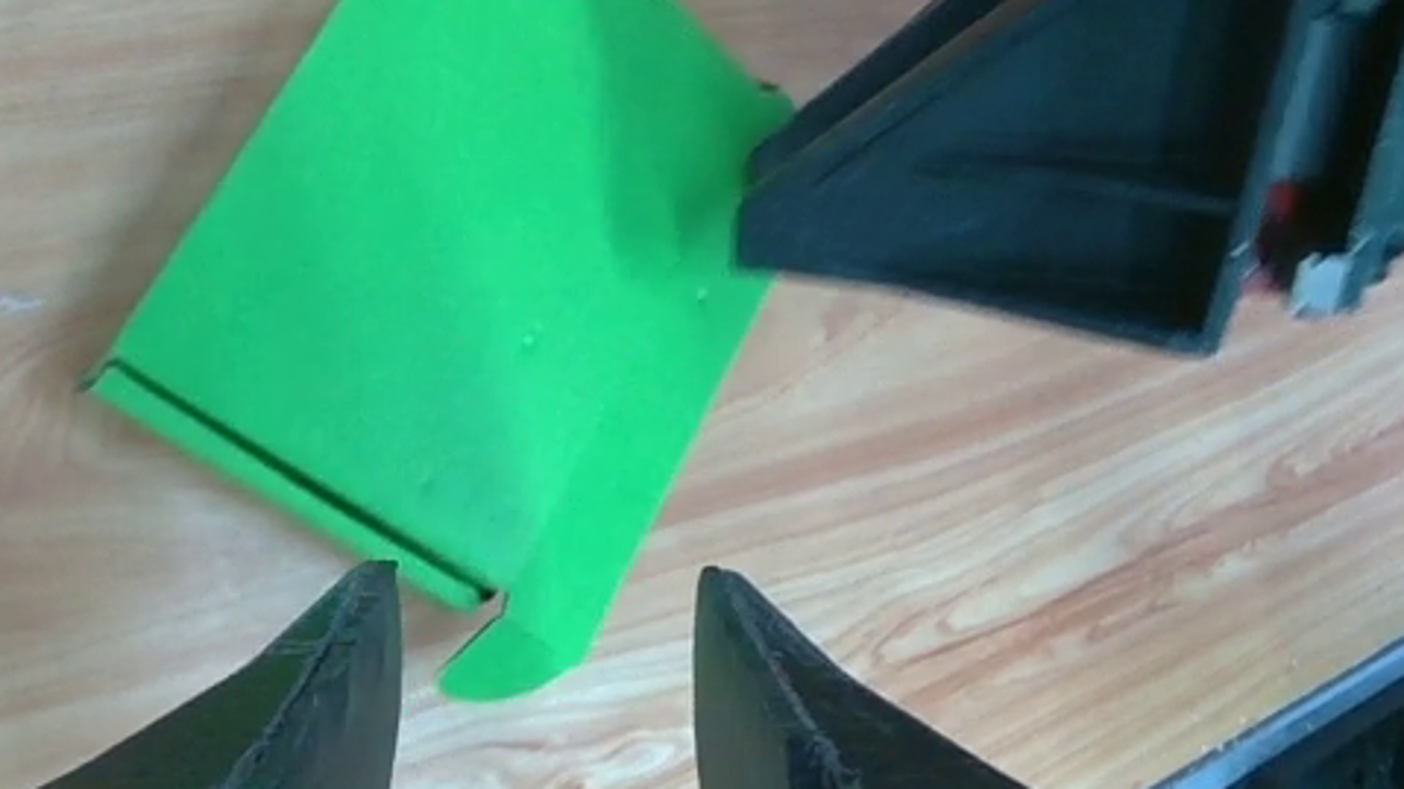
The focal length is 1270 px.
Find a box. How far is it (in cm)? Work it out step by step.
Pixel: (464, 283)
Opposite edges: (262, 120), (704, 413)
Apparent span = √((704 − 262)² + (413 − 120)²) = 530 px
True span ≈ 10.2 cm
Depth = focal length × true span ÷ apparent span = 1270 × 10.2 ÷ 530 = 24.4 cm
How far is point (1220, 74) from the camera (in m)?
0.187
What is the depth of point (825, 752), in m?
0.091
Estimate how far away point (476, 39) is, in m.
0.235
